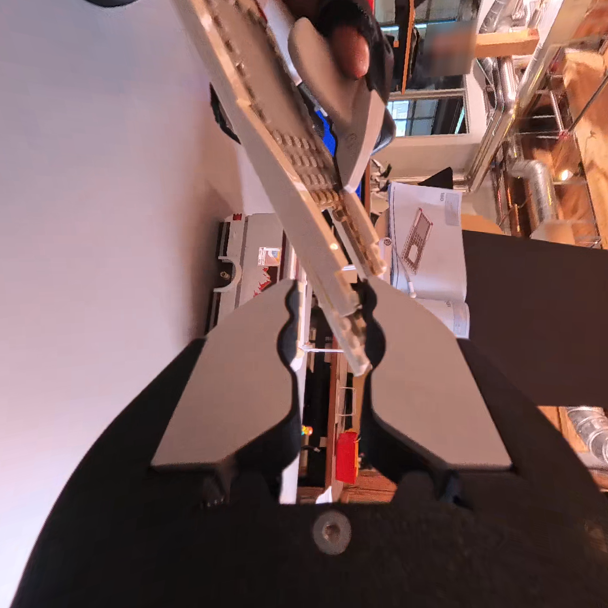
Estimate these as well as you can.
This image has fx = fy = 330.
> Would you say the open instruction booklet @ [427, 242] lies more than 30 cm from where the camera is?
yep
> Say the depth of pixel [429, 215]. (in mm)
518
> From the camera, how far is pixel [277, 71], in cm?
14
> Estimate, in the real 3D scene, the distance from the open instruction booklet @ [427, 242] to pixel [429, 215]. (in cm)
5
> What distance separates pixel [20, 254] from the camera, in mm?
135
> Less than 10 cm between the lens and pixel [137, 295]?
nope
